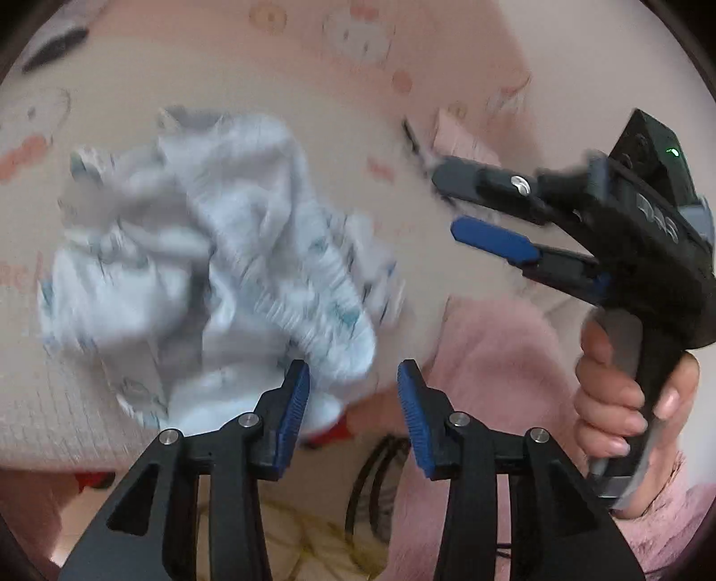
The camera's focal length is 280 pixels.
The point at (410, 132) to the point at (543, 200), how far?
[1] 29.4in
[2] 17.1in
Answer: 2
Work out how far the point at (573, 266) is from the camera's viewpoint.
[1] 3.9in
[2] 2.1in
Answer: 1
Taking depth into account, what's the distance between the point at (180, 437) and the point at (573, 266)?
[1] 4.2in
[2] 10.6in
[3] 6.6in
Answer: 3
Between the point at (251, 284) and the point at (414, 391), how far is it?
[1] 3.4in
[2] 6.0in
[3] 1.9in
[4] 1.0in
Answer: 1
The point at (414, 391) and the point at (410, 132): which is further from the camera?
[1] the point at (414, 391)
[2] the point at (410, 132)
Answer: 2
